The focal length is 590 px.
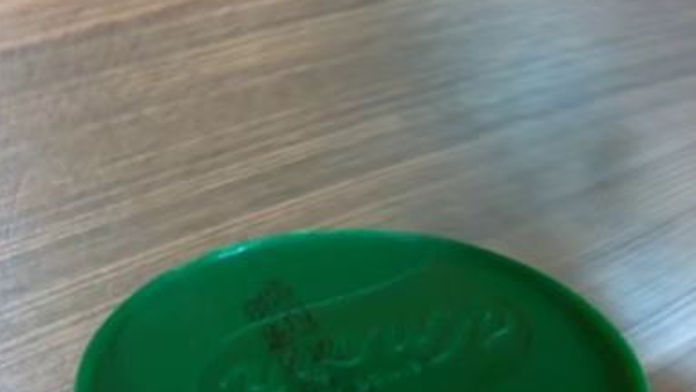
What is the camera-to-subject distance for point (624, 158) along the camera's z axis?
29.0cm

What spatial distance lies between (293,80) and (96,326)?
0.116 m

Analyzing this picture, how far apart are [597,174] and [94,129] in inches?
8.86

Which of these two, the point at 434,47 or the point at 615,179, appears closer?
the point at 434,47

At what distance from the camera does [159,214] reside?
0.707ft

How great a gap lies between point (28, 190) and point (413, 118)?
0.480 ft

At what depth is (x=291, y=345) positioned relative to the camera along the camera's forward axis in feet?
0.247

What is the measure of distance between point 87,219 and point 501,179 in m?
0.172

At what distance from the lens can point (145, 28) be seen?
20.7 centimetres

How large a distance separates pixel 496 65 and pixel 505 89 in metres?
0.011

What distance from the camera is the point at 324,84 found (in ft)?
0.760

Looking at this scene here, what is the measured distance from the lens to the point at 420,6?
0.794ft

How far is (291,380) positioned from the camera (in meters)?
0.070

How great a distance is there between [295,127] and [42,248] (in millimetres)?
99

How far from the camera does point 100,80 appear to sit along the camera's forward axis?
0.669 ft

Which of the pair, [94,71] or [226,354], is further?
[94,71]

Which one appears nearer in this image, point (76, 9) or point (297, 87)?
point (76, 9)

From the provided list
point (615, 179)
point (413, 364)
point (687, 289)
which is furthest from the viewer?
point (687, 289)

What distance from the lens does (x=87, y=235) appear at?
0.682ft

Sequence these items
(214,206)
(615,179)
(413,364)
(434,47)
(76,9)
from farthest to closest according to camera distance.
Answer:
(615,179)
(434,47)
(214,206)
(76,9)
(413,364)

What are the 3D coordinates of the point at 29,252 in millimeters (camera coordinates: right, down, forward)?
(-109, 19, 202)

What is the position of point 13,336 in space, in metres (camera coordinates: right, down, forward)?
(-0.115, 0.049, 0.203)

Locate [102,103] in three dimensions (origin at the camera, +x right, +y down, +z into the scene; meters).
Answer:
(-0.084, -0.032, 0.205)
